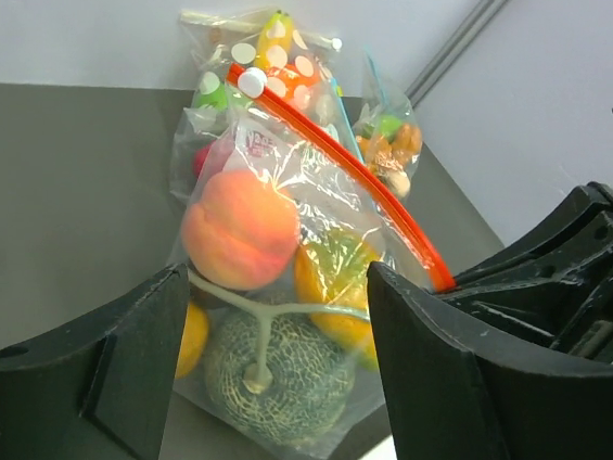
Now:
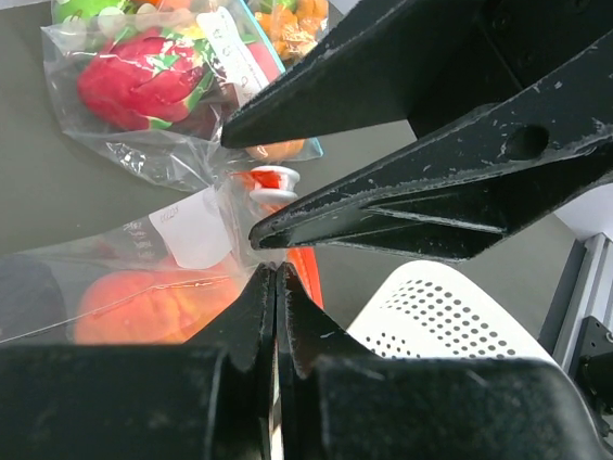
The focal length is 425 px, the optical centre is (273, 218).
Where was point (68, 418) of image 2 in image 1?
on the gripper
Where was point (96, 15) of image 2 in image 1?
[226, 108]
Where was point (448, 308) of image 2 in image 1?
out of view
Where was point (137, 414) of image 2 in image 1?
on the gripper
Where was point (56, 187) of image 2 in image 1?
[150, 234]
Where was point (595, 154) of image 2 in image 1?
moved
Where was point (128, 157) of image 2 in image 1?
hidden
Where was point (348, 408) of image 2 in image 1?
on the gripper
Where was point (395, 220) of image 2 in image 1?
moved
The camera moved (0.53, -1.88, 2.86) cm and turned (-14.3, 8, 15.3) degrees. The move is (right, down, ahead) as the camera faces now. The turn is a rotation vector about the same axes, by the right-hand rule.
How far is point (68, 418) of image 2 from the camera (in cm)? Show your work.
Same point in image 1: it moves with the camera, so can't triangulate
Depth ~ 3.1 cm
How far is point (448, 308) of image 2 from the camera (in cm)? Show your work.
Same point in image 1: out of view, so can't triangulate
Depth ~ 42.1 cm
